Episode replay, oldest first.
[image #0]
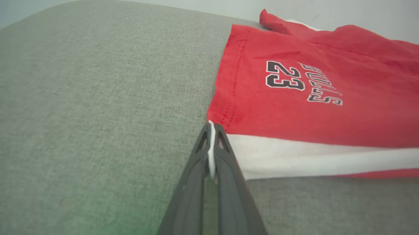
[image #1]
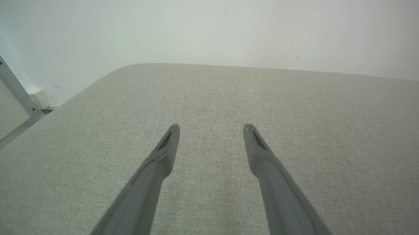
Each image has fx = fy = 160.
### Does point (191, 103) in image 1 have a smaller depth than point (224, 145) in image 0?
no

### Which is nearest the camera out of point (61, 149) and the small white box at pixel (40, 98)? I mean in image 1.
point (61, 149)

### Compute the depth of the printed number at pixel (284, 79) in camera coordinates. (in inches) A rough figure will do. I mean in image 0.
6 inches

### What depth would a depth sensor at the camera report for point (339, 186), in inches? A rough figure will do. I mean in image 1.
7 inches

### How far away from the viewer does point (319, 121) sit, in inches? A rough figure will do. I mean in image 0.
5 inches

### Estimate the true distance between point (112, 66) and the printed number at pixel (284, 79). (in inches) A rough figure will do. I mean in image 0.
6 inches

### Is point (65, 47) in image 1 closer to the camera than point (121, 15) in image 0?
no

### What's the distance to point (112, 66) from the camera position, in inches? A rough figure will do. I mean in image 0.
6 inches

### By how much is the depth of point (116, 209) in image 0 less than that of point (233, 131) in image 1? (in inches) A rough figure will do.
6 inches

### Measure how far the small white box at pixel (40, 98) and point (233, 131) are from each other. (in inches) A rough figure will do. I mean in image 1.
38 inches

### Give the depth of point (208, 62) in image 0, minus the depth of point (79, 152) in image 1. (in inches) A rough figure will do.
-2 inches

